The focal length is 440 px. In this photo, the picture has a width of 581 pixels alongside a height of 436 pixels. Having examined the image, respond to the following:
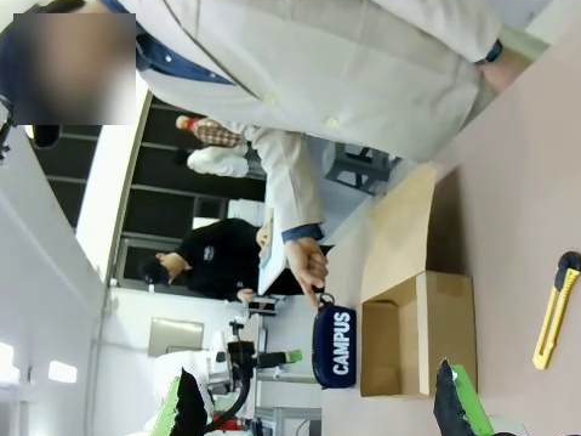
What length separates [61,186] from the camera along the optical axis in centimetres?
603.6

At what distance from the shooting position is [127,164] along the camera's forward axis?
6.510 meters

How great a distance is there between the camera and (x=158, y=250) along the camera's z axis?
623.2 cm

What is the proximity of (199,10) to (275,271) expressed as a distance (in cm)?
154.2

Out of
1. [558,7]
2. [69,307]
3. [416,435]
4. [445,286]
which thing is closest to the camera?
[445,286]

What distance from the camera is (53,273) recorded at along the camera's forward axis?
3.743m

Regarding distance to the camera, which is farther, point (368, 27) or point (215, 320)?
point (215, 320)

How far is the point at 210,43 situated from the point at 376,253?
47.9 cm

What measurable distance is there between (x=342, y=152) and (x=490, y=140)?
7.627ft

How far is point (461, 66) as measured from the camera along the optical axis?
0.707 meters

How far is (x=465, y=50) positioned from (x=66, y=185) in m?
6.542

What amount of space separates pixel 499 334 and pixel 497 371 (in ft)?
0.169

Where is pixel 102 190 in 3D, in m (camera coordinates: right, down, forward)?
(-2.800, -0.444, 6.210)

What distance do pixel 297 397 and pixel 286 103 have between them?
284.1 centimetres

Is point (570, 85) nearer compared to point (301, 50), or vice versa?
point (570, 85)

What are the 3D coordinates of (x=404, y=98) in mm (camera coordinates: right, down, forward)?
(199, -212, 747)

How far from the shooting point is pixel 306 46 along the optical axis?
679mm

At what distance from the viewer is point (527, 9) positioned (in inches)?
63.83

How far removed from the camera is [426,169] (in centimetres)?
71.7

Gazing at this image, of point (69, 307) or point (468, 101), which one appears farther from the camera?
point (69, 307)

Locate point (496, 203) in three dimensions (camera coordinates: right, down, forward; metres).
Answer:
(0.303, -0.025, 0.605)

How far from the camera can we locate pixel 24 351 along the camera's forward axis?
119.01 inches

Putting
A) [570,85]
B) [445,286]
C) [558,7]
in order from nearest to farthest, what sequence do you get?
[570,85] < [445,286] < [558,7]
